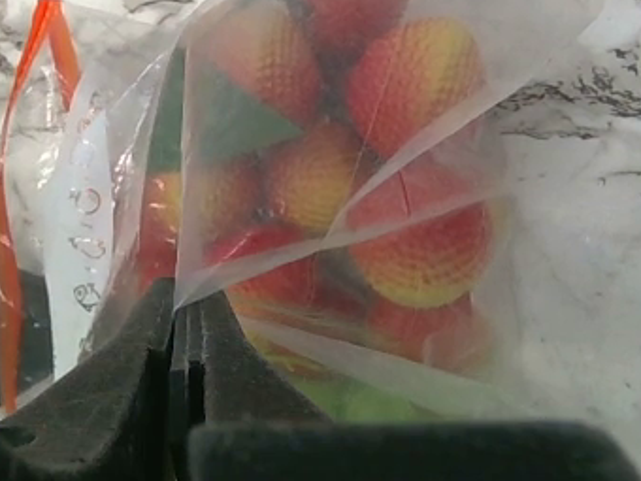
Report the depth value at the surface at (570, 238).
23.6 cm.

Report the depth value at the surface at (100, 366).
9.3 cm.

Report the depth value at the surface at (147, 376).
9.2 cm.

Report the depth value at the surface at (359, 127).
21.2 cm.

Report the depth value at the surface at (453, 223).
22.1 cm.

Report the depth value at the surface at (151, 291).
12.9 cm.

